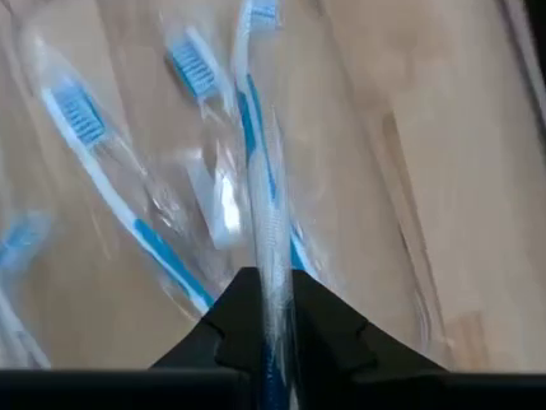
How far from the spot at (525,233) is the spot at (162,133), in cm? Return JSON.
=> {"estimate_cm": 20.0}
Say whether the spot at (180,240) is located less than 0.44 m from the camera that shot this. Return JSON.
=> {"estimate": true}
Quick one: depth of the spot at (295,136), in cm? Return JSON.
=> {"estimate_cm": 20.2}
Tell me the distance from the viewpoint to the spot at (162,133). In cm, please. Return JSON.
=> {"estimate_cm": 18.3}
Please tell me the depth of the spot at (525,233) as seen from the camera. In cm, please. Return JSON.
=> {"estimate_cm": 23.8}
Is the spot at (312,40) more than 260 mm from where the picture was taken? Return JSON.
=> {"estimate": false}
